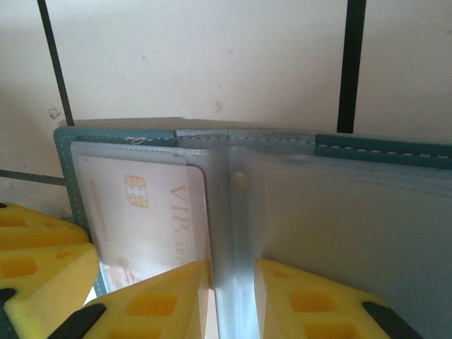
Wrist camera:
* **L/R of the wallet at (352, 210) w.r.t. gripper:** right
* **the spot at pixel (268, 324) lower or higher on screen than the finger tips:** lower
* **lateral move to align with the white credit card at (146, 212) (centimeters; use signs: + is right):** -3.1
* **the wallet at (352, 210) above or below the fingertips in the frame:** above
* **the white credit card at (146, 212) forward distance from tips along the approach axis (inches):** 0.6
